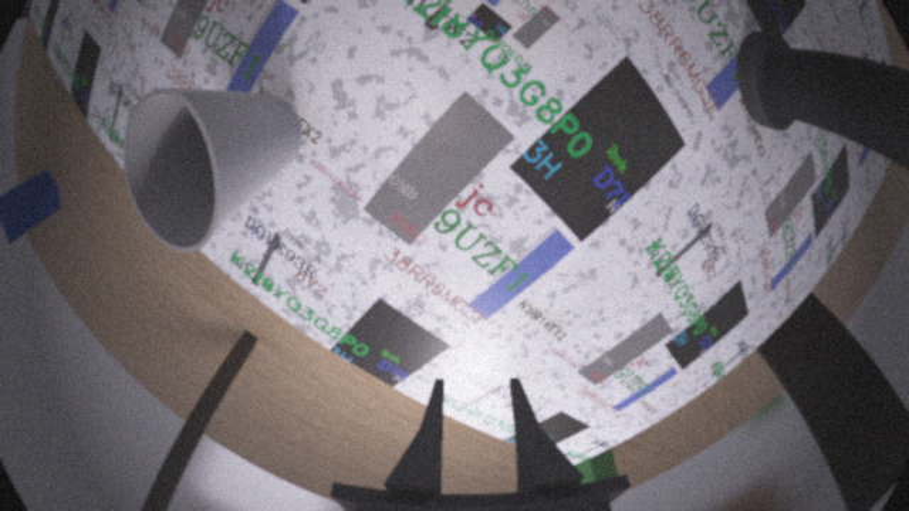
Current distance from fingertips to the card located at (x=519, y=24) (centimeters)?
The card located at (x=519, y=24) sits 20.6 cm from the gripper's fingertips.

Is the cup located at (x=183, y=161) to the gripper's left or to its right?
To reach the cup located at (x=183, y=161), the hand has to go left.

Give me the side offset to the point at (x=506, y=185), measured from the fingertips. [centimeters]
The lateral offset of the point at (x=506, y=185) from the gripper fingertips is 2.4 cm right.

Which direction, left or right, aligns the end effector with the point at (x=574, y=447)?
To line up with the point at (x=574, y=447), the gripper must shift right.

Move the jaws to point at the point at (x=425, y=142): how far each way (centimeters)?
The planar move that aligns the end effector with the point at (x=425, y=142) is 3.1 cm left and 8.9 cm up.

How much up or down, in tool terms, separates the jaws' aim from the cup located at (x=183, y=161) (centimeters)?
On the wrist cam picture, the cup located at (x=183, y=161) is away from where the fingers aim, vertically, by 10.3 cm up.

